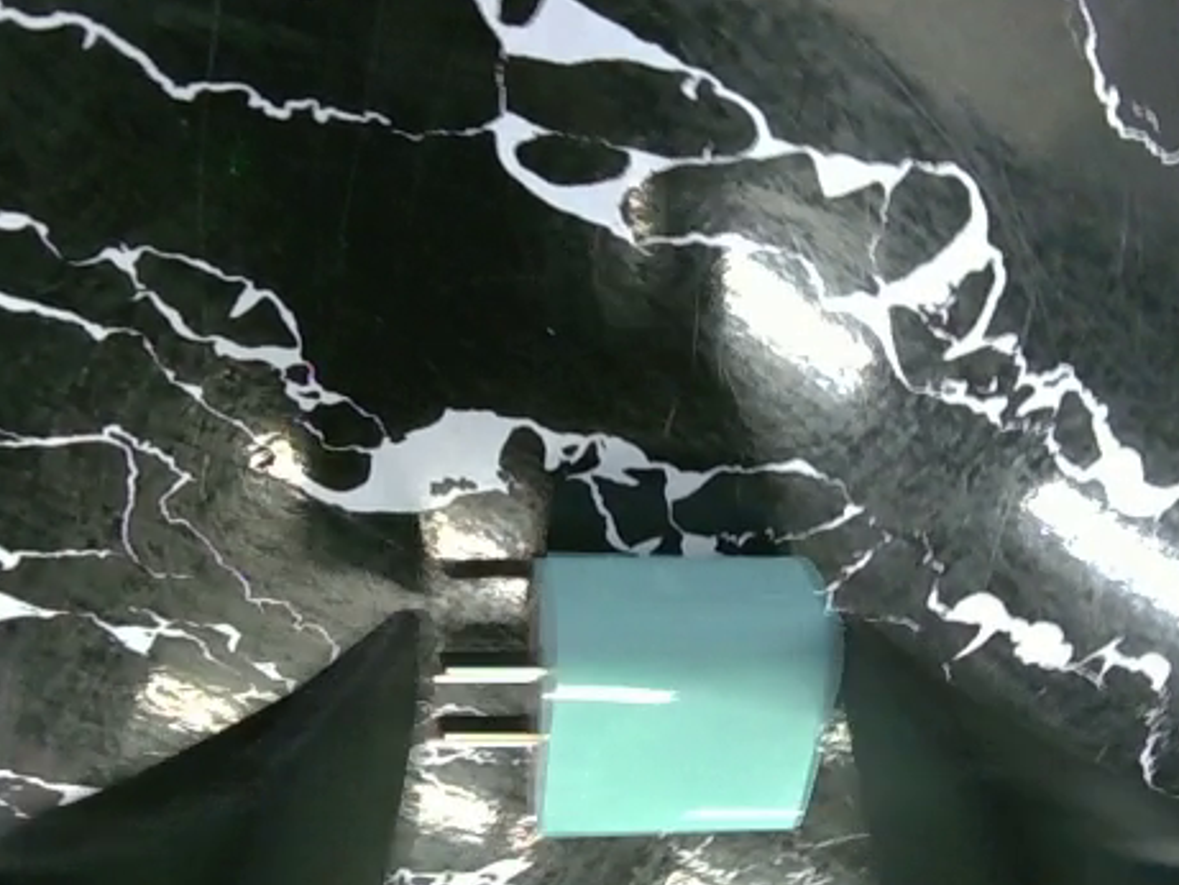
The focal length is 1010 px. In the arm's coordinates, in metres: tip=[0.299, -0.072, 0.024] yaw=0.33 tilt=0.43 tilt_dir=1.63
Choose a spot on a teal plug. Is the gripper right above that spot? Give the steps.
Teal plug: at (681, 699)
Going straight down, the gripper lands at: (627, 640)
Gap right in the image ≈ 0.006 m
Gap up in the image ≈ -0.004 m
Image right, in the arm's axes = (cos(yaw), sin(yaw)) = (cos(0.33), sin(0.33)) = (0.946, 0.324)
Image up, in the arm's axes = (-sin(yaw), cos(yaw)) = (-0.324, 0.946)
Move = gap right × image right + gap up × image up = 0.006 × (0.946, 0.324) + (-0.004) × (-0.324, 0.946) = (0.007, -0.002) m
Goal = tip + move = (0.299, -0.072) + (0.007, -0.002) = (0.306, -0.074) m
Distance to move = √(0.007² + (-0.002)²) = 0.007 m
Lined up (within 0.02 m)? 0.007 < 0.02, so yes
